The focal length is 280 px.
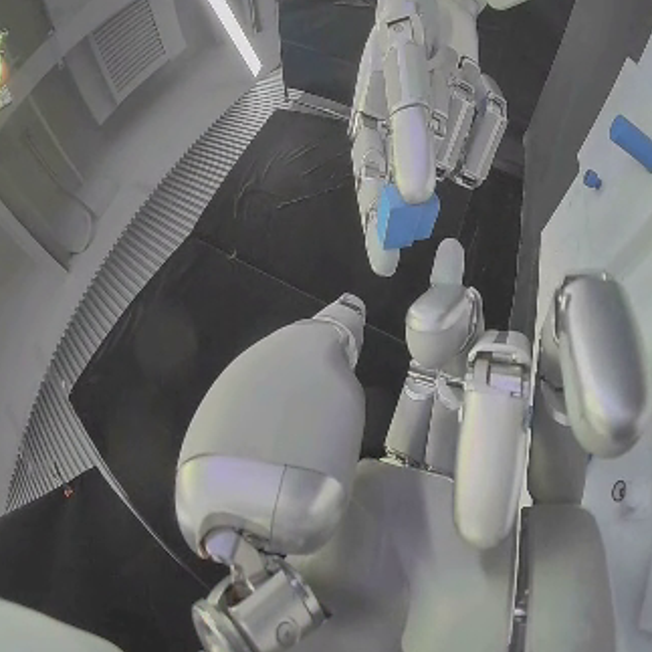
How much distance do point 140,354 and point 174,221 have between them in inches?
21.27

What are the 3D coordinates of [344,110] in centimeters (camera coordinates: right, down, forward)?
(6.4, -85.2, 119.2)

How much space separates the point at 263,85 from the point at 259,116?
12.08 inches

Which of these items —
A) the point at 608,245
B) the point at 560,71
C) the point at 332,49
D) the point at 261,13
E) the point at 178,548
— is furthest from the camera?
the point at 261,13

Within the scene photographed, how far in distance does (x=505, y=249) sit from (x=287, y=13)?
117.7cm

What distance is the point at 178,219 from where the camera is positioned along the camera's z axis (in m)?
1.158

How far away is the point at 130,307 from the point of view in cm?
97.8

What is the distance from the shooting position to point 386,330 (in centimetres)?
77.6

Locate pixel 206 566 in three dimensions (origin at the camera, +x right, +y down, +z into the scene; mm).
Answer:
(-329, 498, 598)

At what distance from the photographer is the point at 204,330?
0.885 m

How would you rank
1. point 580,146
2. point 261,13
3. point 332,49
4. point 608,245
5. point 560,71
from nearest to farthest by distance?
point 608,245 < point 580,146 < point 560,71 < point 332,49 < point 261,13

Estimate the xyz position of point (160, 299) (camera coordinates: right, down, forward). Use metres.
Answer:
(-0.639, -0.072, 0.970)

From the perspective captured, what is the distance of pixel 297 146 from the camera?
1145mm

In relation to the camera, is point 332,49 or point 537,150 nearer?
point 537,150

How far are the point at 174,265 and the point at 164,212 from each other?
1.140ft

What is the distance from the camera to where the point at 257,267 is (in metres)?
0.939

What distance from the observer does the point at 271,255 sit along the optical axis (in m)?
0.949

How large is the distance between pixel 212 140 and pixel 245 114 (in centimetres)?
21.9

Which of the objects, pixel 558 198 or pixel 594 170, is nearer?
pixel 594 170

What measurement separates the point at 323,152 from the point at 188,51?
1.728m

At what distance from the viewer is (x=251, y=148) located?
3.971 feet

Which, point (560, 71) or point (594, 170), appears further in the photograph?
point (560, 71)

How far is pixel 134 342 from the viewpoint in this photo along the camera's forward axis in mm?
907
